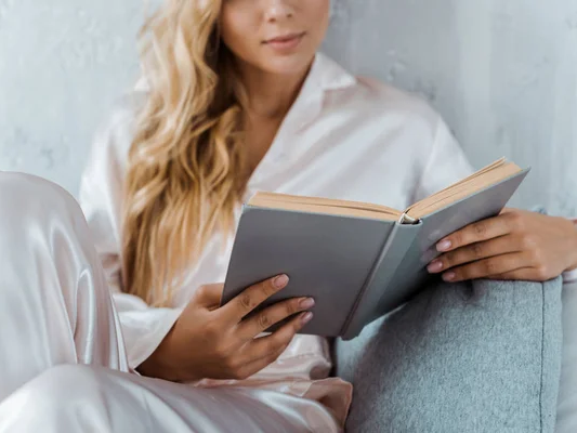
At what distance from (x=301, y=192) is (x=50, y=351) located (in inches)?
22.9

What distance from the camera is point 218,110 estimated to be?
144cm

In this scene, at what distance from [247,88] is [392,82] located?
0.34 m

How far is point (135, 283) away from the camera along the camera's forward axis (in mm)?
1367

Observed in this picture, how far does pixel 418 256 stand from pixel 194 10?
59cm

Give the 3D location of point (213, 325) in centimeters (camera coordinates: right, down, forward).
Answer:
(-10, 14, 104)

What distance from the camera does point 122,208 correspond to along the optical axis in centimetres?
137

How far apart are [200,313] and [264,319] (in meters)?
0.10

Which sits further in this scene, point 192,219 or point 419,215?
point 192,219

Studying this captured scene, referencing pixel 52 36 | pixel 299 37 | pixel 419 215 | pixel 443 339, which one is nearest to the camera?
pixel 419 215

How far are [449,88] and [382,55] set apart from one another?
0.50 ft

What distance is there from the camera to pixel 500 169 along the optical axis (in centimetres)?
98

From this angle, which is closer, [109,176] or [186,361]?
[186,361]

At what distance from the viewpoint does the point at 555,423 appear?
1.07 metres

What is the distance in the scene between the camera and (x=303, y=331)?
1.10 meters

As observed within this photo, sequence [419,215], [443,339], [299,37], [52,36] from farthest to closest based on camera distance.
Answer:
[52,36], [299,37], [443,339], [419,215]

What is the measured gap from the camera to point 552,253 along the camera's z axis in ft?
3.64

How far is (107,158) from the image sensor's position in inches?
54.6

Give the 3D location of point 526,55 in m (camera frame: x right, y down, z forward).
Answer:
(0.47, -0.32, 1.57)

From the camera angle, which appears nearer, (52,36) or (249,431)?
(249,431)

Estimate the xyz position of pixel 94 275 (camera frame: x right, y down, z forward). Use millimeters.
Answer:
(-247, 75, 1016)

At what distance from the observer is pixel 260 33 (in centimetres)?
129

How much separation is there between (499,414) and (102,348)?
518 mm
